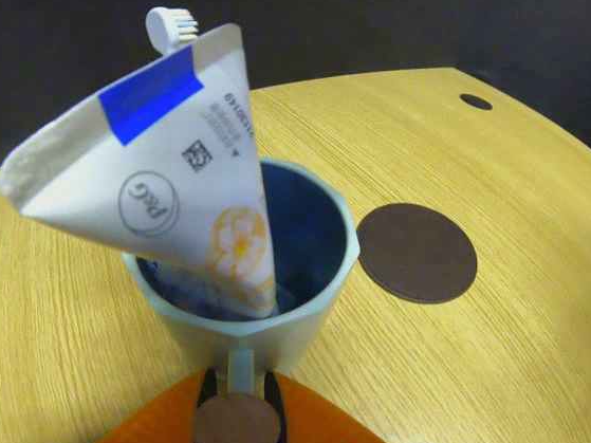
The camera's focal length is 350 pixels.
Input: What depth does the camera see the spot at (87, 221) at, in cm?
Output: Approximately 5.5 cm.
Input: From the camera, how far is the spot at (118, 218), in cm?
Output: The depth is 5.9 cm.
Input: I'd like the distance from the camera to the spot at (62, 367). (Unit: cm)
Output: Depth: 15.8 cm.
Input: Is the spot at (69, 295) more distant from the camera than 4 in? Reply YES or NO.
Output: YES
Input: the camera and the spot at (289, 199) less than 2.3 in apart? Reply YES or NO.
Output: NO
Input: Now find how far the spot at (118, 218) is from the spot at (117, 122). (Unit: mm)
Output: Approximately 22 mm.
